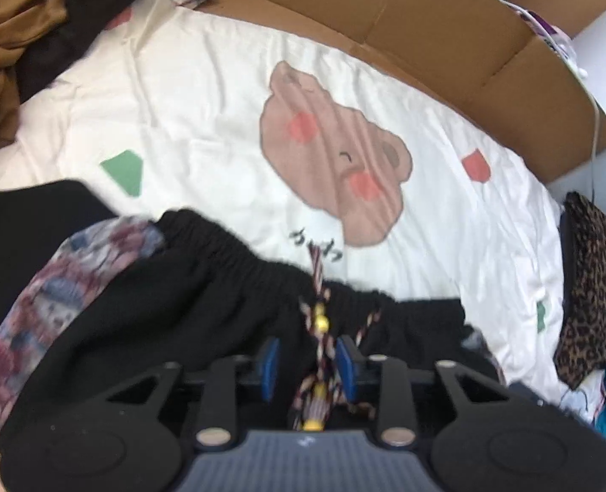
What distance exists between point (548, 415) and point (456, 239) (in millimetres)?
313

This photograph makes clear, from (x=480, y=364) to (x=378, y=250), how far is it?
15.2 centimetres

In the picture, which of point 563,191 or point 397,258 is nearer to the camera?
point 397,258

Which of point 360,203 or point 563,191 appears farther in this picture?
point 563,191

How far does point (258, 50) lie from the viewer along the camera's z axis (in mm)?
343

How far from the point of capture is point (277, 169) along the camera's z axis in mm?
292

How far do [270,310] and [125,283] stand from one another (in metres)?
0.103

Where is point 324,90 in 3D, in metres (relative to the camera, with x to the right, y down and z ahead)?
(0.025, -0.191, 0.347)

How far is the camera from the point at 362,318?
0.767ft

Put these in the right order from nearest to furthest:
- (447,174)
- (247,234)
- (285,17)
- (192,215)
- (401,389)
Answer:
(401,389), (192,215), (247,234), (447,174), (285,17)

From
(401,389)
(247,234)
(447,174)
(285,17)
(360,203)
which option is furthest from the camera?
(285,17)

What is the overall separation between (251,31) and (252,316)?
384mm

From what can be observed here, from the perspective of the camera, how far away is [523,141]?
0.439 m

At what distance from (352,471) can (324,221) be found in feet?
0.809

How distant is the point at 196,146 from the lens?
0.909 feet

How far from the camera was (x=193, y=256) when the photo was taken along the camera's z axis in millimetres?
212

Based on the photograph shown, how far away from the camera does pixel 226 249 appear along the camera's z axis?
8.74 inches

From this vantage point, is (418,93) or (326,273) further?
(418,93)

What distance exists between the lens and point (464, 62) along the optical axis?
39.4cm

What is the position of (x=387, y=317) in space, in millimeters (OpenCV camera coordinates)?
(68, 57, 240)

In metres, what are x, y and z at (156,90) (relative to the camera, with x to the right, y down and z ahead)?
(-0.157, -0.170, 0.281)

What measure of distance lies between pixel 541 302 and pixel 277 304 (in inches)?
15.19

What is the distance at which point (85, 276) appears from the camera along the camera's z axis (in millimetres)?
175
